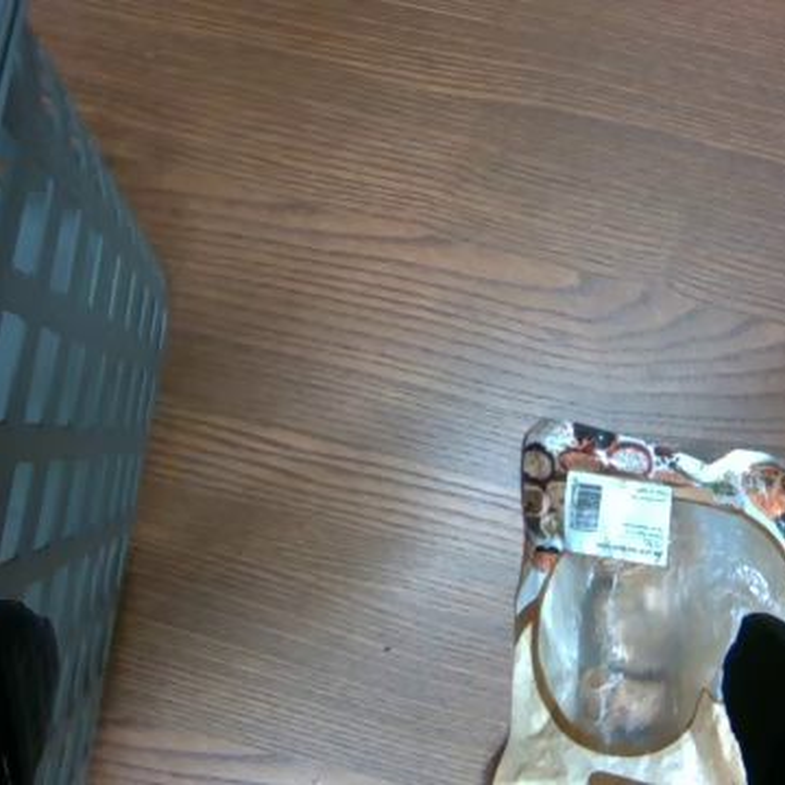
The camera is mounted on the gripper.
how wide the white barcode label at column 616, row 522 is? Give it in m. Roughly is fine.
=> 0.05 m
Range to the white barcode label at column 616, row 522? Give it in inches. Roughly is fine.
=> 13 in
